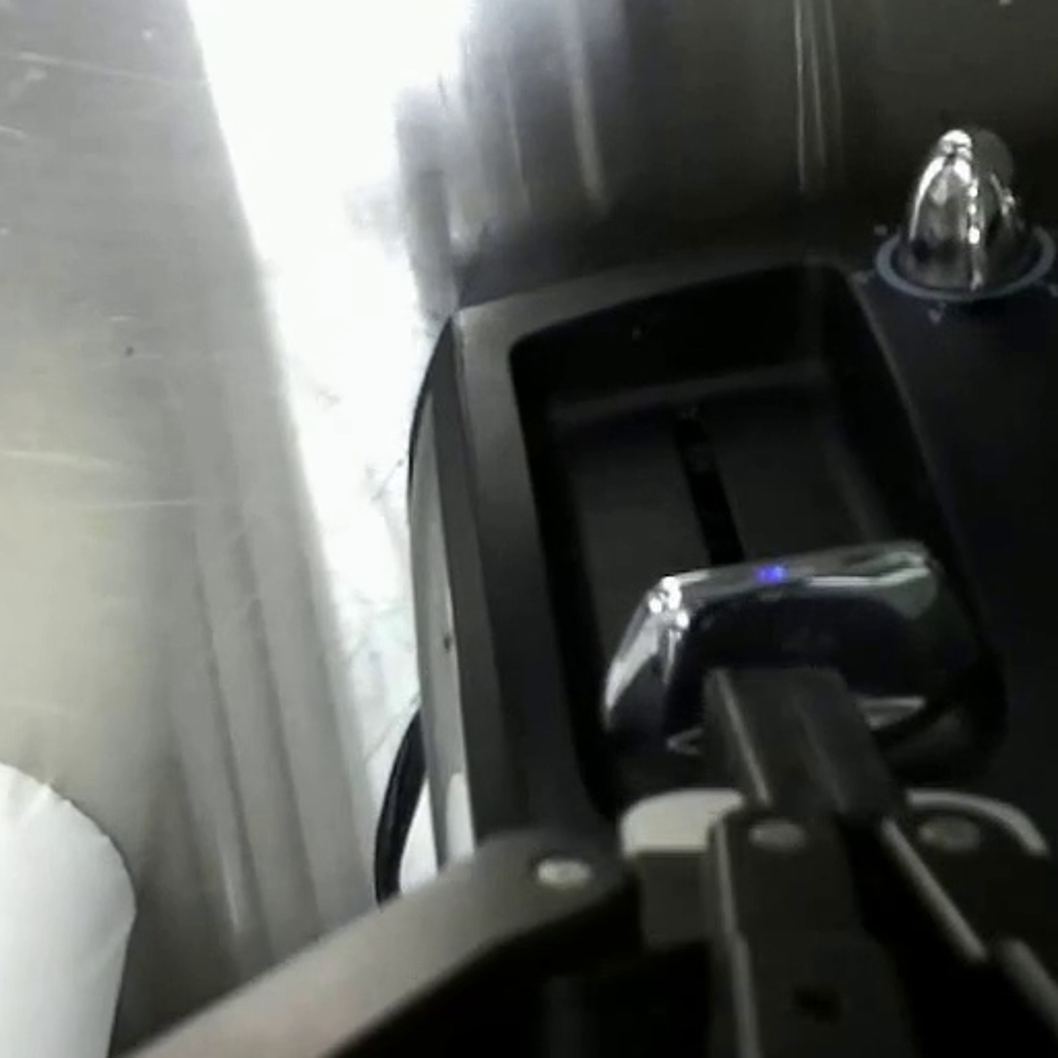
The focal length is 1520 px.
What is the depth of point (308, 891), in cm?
36.8
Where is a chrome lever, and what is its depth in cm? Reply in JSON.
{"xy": [782, 602], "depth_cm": 18.3}
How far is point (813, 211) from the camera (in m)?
0.278
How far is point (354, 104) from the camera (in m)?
0.262
